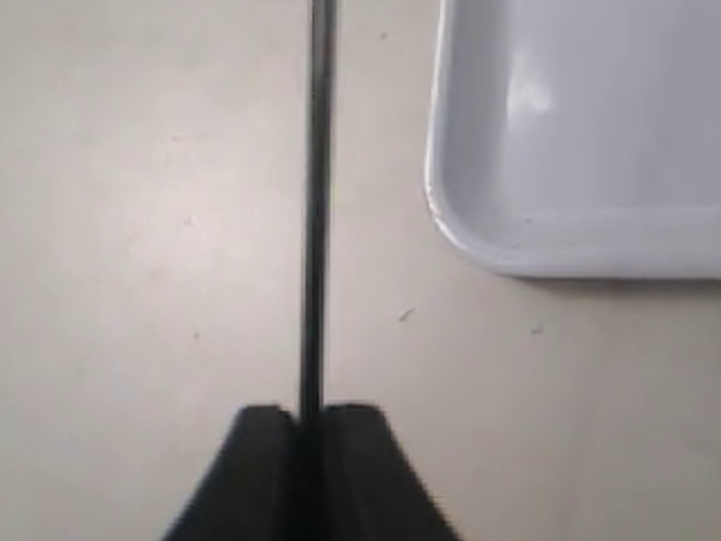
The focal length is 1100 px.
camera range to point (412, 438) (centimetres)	30.0
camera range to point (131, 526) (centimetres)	34.9
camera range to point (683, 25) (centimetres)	28.0
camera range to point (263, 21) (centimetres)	36.6
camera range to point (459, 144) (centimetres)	30.5
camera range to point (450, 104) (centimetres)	30.7
